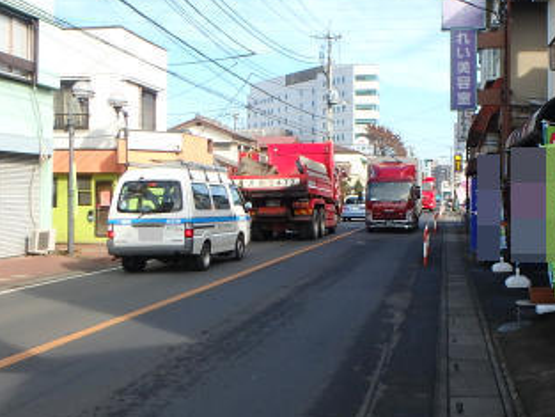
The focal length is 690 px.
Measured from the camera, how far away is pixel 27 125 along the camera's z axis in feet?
66.5

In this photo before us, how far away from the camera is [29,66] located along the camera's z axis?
66.0 ft

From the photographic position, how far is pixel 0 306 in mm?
11364

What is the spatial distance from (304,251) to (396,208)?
452 inches

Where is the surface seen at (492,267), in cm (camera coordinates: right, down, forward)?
(494, 136, 1551)

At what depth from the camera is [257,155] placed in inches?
1020

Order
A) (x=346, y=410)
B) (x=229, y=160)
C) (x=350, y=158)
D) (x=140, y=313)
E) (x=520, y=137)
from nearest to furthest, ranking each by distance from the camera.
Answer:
(x=346, y=410)
(x=140, y=313)
(x=520, y=137)
(x=229, y=160)
(x=350, y=158)

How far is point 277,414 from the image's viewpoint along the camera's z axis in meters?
5.53

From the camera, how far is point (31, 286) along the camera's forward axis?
45.4ft

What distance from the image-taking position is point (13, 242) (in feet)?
66.0

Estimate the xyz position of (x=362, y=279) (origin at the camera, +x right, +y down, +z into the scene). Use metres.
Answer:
(1.73, 1.44, 14.01)

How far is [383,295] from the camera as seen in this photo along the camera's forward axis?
11857 millimetres

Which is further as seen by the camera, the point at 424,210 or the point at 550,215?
the point at 424,210

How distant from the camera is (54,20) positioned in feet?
67.8

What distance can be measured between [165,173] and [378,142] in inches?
2527

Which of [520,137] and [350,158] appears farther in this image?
[350,158]

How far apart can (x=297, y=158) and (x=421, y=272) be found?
10763mm

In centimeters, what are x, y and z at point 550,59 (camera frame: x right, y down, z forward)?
(676, -371, 1640)

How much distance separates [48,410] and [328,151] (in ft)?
78.7

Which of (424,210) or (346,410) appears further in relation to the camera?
(424,210)

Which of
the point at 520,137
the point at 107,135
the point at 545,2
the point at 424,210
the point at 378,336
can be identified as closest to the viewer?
the point at 378,336

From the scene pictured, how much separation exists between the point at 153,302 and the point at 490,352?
5.65m

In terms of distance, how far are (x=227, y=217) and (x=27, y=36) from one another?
7.90 meters
